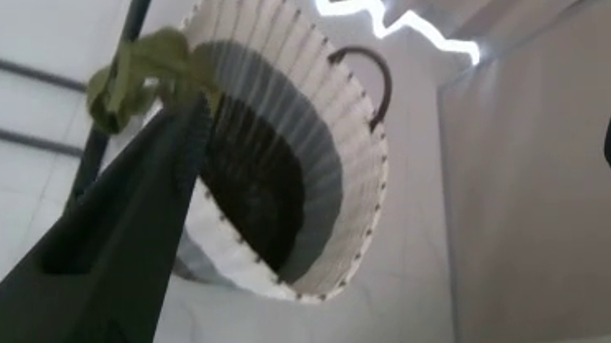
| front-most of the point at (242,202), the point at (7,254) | The point at (7,254) |
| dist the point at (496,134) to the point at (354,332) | 63.9 centimeters |
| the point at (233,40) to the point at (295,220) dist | 38.6 centimeters |
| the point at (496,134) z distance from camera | 140.5 centimeters |
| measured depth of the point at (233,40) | 100.0 centimeters |
